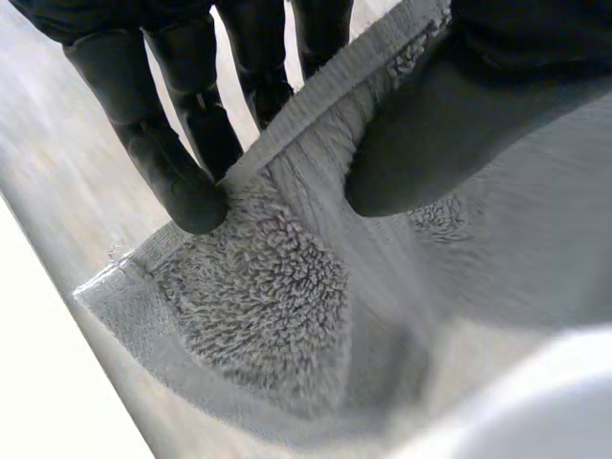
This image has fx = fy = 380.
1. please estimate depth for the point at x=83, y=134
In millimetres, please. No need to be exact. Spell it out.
Five hundred forty-nine millimetres
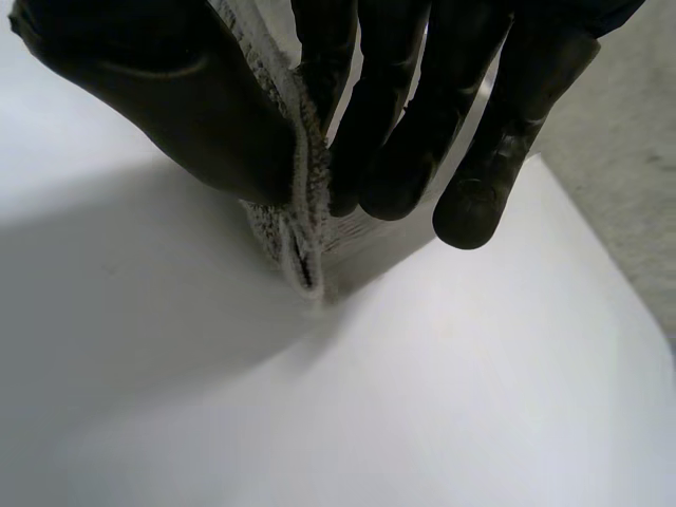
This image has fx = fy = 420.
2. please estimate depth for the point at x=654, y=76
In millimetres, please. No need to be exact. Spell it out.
Five hundred three millimetres
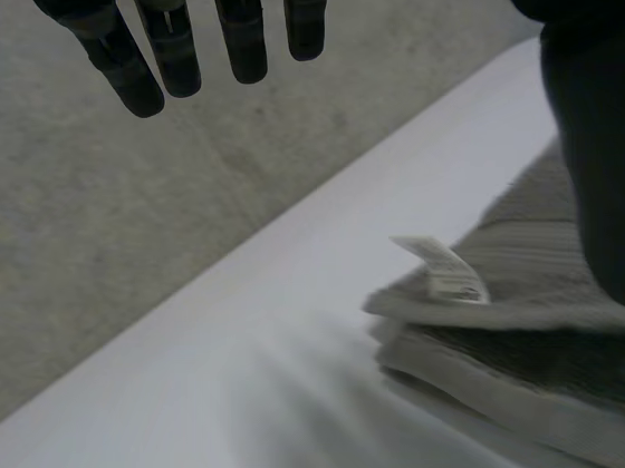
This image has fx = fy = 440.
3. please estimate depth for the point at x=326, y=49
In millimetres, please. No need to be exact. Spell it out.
Six hundred ninety-eight millimetres
